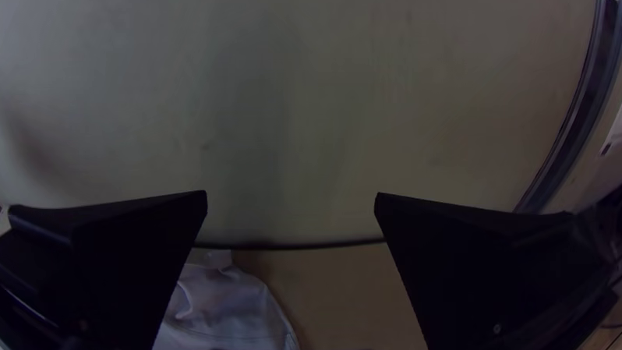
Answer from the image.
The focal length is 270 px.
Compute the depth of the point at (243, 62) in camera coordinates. Around 20.0 cm.
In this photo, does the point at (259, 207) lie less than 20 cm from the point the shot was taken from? No.
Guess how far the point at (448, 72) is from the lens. Around 20.9 cm.
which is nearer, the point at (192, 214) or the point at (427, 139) The point at (192, 214).
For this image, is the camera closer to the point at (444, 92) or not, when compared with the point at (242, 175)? Yes.
